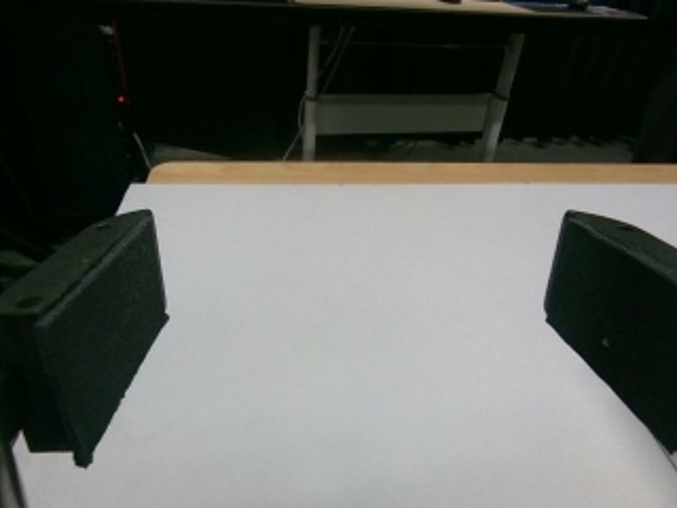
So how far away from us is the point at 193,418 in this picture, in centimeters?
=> 23.4 centimeters
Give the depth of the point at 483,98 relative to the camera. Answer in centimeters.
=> 195.4 centimeters
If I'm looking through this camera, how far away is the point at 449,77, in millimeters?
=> 2178 millimeters
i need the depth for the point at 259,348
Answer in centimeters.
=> 27.9 centimeters
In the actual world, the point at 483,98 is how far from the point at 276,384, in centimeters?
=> 195.5 centimeters
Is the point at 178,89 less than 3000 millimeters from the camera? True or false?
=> true
